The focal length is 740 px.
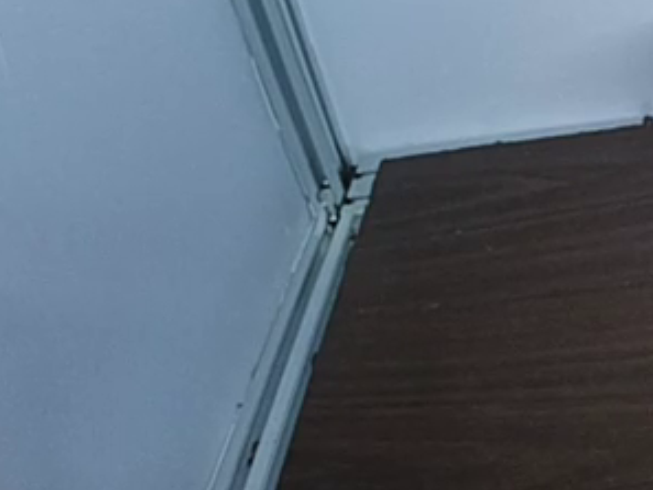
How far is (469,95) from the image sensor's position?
476 mm

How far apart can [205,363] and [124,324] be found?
0.061 metres

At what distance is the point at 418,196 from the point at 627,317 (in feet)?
0.532

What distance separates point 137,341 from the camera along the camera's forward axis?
324 mm

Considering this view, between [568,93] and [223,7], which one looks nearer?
[223,7]

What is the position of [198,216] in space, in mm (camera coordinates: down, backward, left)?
(-14, -386, 67)

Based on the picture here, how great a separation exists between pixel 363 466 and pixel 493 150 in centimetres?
23.4

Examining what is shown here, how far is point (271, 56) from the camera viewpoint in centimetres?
46.4

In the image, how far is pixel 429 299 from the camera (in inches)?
14.00

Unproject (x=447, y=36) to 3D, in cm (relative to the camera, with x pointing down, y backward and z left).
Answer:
(-13.3, -45.5, -7.5)

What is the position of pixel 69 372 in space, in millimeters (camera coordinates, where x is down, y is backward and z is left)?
(51, -283, 103)

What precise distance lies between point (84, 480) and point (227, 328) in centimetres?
13.2

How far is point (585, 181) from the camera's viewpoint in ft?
1.278

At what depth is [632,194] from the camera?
0.367m

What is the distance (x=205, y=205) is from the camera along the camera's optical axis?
39.1 cm

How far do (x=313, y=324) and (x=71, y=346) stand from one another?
13.2 centimetres

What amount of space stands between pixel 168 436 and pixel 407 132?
0.273 meters

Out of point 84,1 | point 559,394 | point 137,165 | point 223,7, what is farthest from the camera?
point 223,7

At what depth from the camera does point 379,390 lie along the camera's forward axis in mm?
320

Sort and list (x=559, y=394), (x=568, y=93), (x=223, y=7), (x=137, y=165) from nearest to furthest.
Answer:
1. (x=559, y=394)
2. (x=137, y=165)
3. (x=223, y=7)
4. (x=568, y=93)

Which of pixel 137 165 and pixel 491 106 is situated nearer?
pixel 137 165

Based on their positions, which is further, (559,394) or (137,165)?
(137,165)

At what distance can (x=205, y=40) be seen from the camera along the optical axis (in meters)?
0.404
